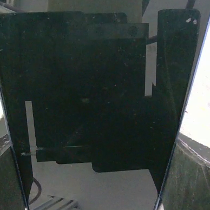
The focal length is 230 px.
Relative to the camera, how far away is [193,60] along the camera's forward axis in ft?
0.265

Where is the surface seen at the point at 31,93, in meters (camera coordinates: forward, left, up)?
(0.080, 0.025, 0.004)

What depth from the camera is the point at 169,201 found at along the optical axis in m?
0.115

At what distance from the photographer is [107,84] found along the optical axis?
0.081 meters

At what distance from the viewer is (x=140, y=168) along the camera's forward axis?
105 millimetres

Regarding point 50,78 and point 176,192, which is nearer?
point 50,78

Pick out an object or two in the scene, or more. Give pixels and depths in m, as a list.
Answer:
- phone (90, 90): 0.081 m

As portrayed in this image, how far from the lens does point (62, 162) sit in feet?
0.322

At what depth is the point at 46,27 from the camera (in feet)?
0.228

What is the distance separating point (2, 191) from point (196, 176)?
0.074 metres

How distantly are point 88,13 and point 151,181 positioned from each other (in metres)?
0.080

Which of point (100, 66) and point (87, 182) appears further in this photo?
point (87, 182)

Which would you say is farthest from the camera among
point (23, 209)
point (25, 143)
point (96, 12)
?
point (23, 209)

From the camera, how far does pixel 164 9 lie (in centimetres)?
7.0

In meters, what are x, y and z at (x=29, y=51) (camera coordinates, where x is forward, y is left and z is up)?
(0.072, 0.024, 0.017)

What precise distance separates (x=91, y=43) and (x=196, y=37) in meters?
0.034

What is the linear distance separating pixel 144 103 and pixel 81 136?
0.090ft

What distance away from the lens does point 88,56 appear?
0.075 metres
